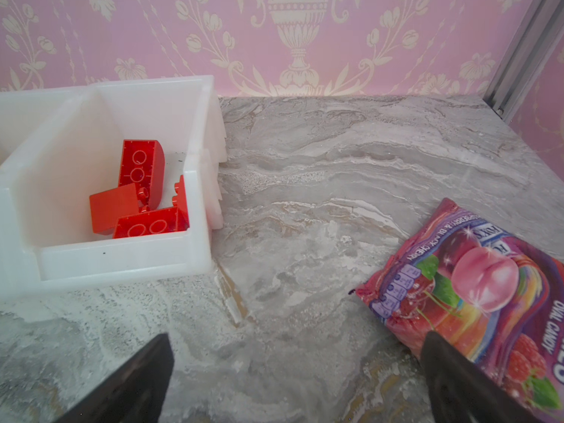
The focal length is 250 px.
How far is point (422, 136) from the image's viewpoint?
1.000 feet

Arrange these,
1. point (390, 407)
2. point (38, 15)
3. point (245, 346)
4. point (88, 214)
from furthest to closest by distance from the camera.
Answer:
point (38, 15)
point (88, 214)
point (245, 346)
point (390, 407)

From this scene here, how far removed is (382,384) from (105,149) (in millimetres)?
290

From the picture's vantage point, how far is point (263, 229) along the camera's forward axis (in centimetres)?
22.9

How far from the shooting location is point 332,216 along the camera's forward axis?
0.234m

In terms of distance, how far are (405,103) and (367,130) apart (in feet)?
0.309

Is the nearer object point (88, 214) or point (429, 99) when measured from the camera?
point (88, 214)

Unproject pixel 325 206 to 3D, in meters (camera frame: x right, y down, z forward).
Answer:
(0.043, -0.005, 0.242)

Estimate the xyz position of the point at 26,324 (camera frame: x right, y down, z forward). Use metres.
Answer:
(-0.178, 0.073, 0.190)

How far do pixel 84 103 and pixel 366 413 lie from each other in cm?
30.4

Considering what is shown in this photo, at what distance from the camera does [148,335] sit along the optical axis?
0.588 ft

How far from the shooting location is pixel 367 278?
0.193 metres

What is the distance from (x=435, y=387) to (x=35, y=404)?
0.705 ft

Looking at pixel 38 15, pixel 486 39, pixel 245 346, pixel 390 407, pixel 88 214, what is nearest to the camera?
pixel 390 407

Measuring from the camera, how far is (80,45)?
40.2cm

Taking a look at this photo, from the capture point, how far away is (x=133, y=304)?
19.4 cm

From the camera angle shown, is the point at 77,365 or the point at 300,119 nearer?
the point at 77,365

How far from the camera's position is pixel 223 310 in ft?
0.610

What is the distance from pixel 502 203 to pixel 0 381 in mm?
402

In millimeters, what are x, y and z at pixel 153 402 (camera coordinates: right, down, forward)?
(-42, 59, 88)

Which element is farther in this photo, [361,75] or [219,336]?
[361,75]

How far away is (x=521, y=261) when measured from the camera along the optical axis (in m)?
0.159

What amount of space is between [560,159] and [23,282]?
550 millimetres
